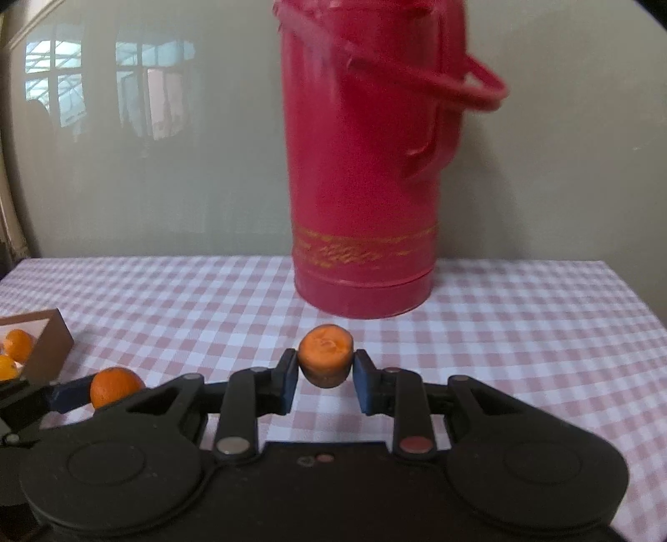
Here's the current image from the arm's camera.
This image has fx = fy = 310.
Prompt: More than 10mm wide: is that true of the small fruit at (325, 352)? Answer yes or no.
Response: Yes

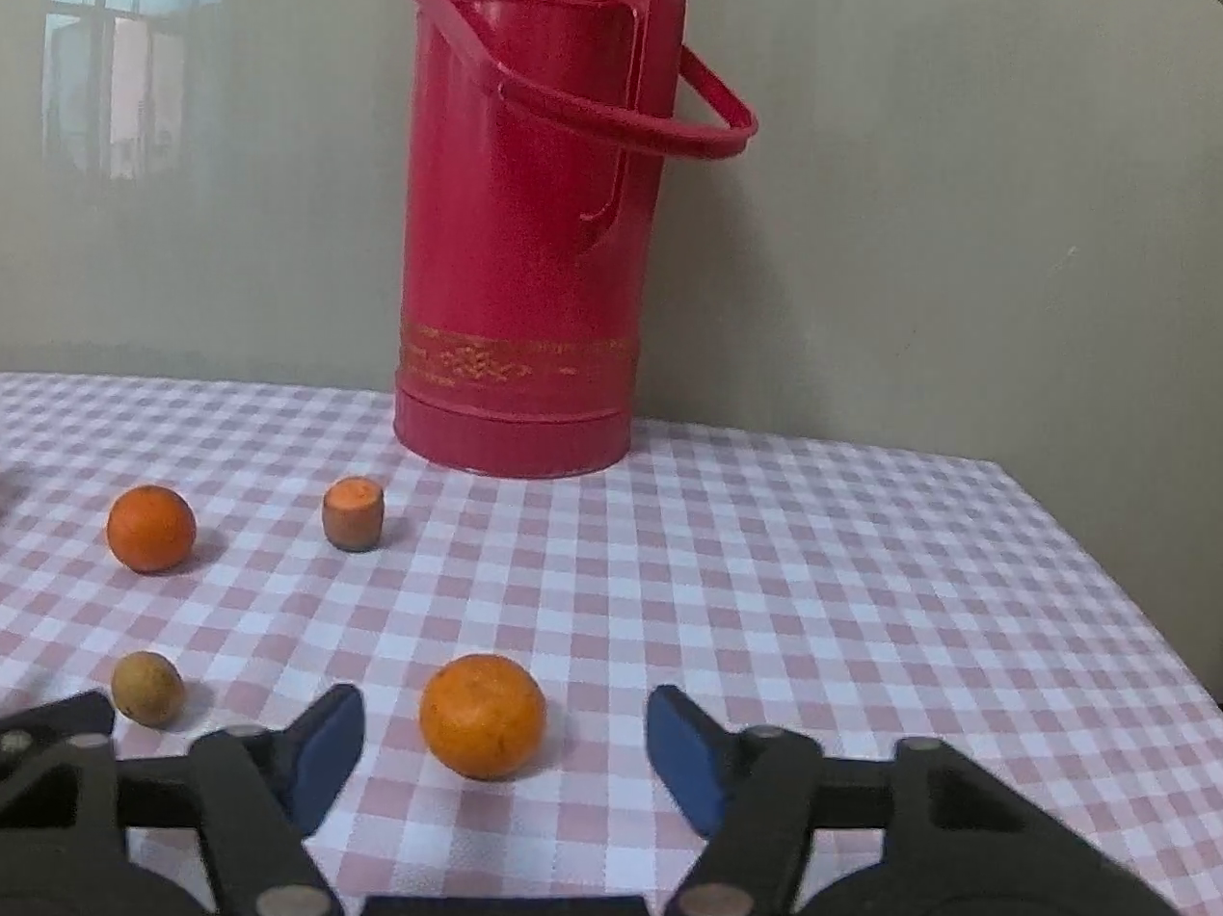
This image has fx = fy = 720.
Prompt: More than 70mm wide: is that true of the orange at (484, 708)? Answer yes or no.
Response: No

